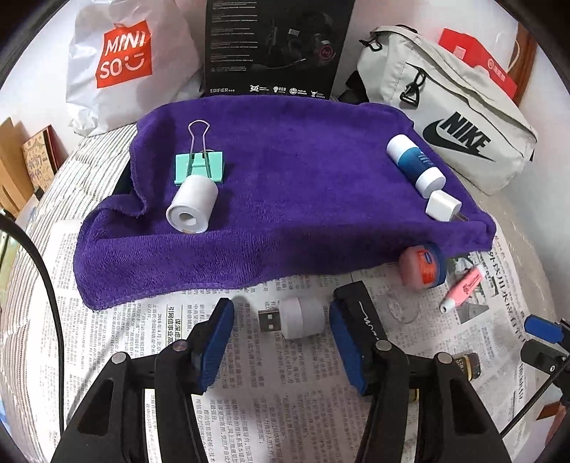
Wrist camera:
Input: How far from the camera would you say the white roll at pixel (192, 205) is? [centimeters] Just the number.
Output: 12.4
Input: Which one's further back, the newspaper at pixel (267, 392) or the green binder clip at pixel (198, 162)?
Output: green binder clip
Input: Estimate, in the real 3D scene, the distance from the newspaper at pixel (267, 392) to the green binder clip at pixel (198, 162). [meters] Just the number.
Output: 0.172
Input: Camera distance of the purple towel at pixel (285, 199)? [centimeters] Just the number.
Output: 16.9
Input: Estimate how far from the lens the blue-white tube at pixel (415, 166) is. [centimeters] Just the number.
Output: 18.8
